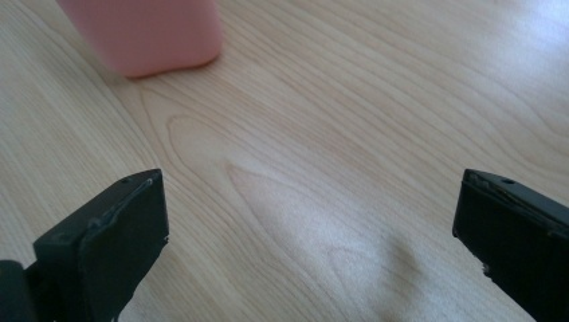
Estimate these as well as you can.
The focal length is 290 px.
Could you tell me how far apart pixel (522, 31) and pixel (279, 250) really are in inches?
7.8

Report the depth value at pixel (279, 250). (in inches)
4.6

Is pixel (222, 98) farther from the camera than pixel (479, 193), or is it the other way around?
pixel (222, 98)

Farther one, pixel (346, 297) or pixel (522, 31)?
pixel (522, 31)

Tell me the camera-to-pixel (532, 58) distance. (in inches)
6.6

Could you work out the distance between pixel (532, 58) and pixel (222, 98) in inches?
7.0

